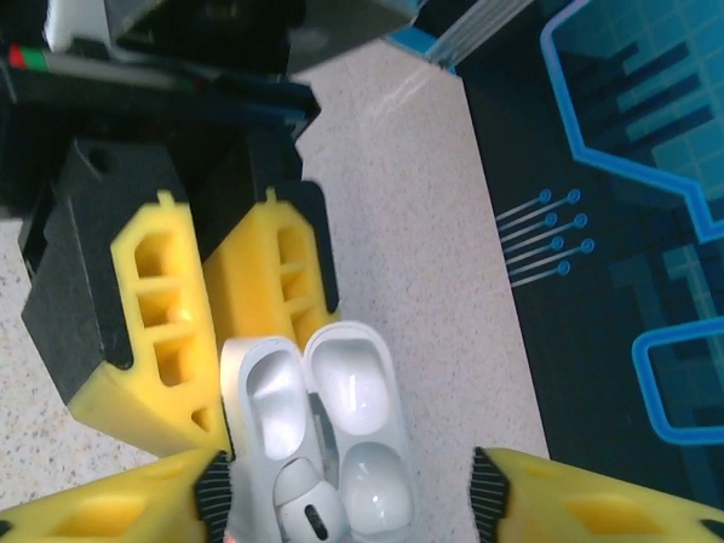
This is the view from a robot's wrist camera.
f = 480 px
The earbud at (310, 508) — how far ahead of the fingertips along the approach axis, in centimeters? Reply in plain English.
Looking down the gripper's axis, the fingertips are behind the earbud at (310, 508) by 0.8cm.
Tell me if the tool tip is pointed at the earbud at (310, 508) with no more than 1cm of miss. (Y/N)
N
